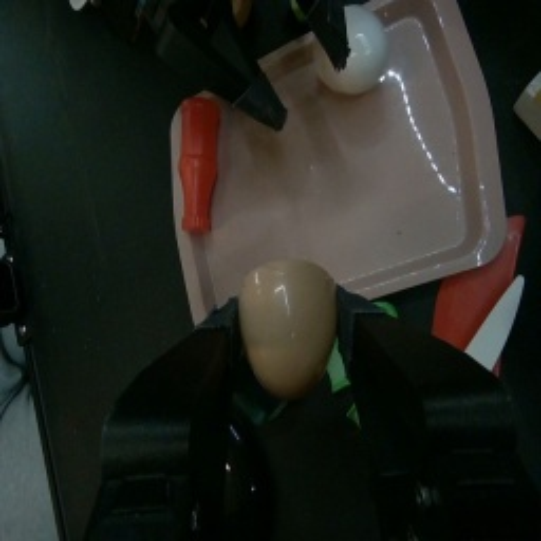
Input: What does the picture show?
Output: A black gripper is holding a tan egg-shaped object in front of a pale pinkish tray on a dark surface.
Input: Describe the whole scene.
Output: A black gripper holds a tan, egg-shaped object above a dark surface. Behind it is a pale pinkish tray with a red object along its left side and a white rounded object near the top, where another black gripper-like tool reaches in. Red, white and green items lie partly hidden around the tray.
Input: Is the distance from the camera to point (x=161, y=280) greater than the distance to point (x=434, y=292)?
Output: Yes.
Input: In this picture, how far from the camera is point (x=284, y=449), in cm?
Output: 31.0
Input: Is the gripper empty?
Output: No, it is holding a tan egg-shaped object.
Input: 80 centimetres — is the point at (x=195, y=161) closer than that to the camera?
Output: Yes.
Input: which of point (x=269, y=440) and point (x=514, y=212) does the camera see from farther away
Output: point (x=269, y=440)
